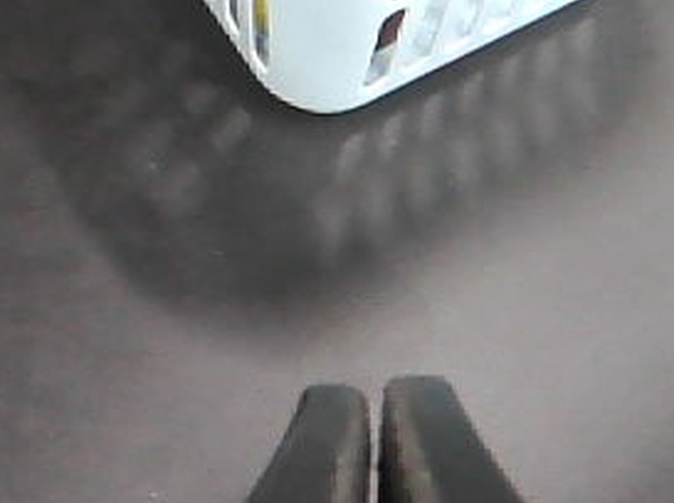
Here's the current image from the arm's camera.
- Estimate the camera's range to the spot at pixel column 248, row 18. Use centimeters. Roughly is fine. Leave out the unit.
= 36
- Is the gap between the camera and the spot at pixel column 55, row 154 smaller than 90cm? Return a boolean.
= true
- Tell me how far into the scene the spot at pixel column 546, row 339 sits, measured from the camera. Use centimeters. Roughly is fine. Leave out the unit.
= 37
